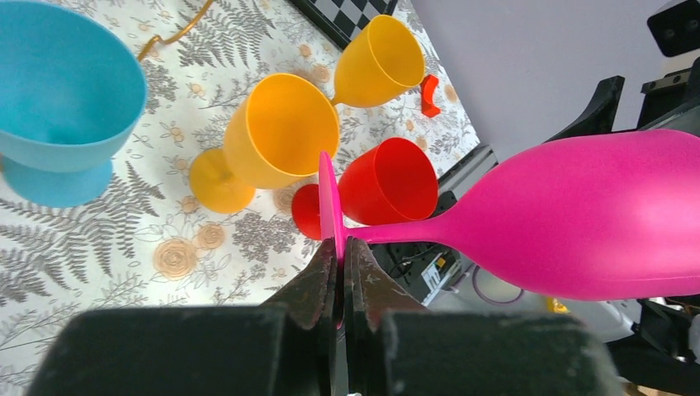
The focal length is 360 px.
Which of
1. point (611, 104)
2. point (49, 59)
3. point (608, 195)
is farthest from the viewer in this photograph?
point (611, 104)

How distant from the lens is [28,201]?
11.49 inches

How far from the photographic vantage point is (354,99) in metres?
0.408

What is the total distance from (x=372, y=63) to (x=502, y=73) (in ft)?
1.510

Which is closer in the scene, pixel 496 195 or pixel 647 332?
pixel 496 195

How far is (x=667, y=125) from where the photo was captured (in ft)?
0.739

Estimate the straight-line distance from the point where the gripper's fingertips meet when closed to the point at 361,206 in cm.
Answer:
19.5

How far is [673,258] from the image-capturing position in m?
0.133

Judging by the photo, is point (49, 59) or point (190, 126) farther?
point (190, 126)

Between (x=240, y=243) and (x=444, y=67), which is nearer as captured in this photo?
(x=240, y=243)

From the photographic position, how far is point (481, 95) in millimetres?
749

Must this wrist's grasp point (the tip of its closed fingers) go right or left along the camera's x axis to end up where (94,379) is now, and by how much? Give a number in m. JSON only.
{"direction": "left", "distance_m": 0.020}

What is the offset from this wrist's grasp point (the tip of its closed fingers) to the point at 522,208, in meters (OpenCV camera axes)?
(0.072, -0.016, -0.006)

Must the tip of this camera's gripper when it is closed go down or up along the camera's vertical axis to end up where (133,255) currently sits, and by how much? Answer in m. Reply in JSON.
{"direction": "down", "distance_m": 0.031}

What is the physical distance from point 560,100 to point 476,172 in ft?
0.655

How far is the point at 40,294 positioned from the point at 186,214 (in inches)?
5.15

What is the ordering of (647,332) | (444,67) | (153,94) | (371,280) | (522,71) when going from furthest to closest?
(444,67) > (522,71) > (647,332) > (153,94) > (371,280)

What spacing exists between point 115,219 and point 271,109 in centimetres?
18.0

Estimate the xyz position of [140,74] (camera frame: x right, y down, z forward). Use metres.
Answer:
(-0.125, -0.075, 0.209)

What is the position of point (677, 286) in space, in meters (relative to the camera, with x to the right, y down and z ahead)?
(0.128, 0.033, 0.138)

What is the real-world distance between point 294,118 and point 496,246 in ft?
0.730

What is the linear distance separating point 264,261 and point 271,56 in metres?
0.275

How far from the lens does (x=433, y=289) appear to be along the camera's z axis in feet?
1.864

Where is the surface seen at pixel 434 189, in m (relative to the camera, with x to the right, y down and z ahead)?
(0.085, -0.013, 0.363)

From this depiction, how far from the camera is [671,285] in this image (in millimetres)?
137

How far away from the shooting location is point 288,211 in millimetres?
441

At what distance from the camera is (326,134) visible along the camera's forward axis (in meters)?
0.303
